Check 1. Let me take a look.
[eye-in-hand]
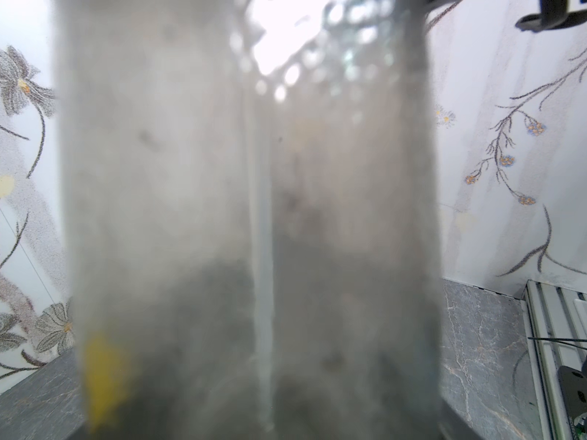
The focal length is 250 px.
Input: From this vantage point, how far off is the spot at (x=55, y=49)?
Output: 35.1 cm
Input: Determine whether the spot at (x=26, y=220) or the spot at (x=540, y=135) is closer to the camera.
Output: The spot at (x=26, y=220)
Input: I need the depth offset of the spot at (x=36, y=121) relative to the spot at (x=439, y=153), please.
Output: -17.1 cm
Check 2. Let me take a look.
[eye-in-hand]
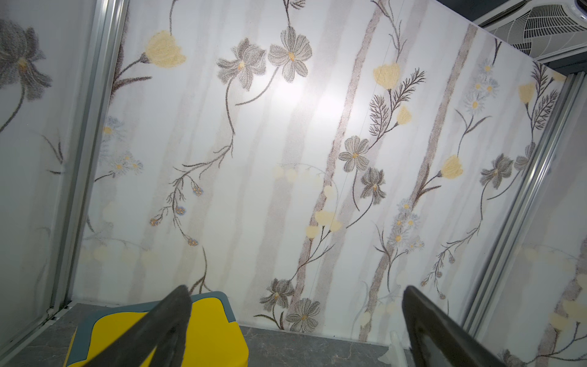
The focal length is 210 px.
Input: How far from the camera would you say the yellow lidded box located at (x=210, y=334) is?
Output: 32.0 cm
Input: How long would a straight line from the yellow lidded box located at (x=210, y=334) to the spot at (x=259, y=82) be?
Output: 48.5 cm
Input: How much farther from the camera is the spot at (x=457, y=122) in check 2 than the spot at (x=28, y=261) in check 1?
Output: 20.6 cm
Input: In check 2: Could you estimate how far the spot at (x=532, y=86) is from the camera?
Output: 62.7 cm
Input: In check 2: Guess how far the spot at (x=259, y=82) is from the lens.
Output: 49.9 cm
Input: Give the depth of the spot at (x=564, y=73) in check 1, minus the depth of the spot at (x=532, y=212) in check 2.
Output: -19.6 cm
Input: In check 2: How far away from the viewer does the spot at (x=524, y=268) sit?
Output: 62.9 cm
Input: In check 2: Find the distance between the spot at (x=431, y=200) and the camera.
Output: 63.9 cm
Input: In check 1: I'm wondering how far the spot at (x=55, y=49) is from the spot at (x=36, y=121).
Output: 12.5 cm
